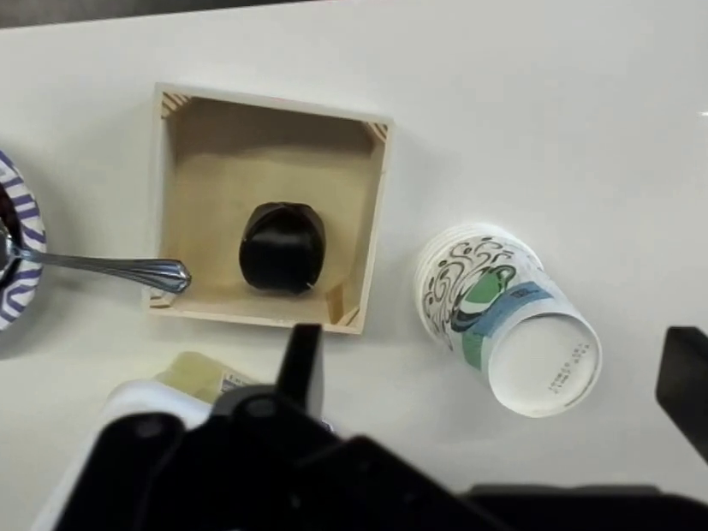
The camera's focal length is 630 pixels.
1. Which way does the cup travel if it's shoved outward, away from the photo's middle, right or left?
right
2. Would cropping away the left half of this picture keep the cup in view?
yes
